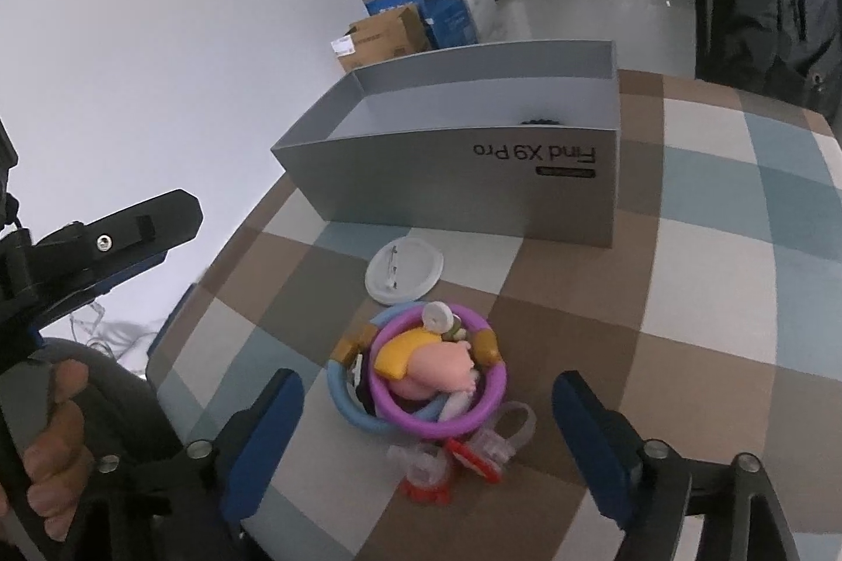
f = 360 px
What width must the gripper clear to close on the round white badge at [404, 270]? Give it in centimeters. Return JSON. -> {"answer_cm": 4.0}
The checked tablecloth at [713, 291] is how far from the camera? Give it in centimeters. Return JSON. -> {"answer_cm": 11.6}
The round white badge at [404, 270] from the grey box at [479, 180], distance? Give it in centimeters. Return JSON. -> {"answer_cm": 6.0}
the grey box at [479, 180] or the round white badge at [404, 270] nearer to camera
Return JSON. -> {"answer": "grey box"}
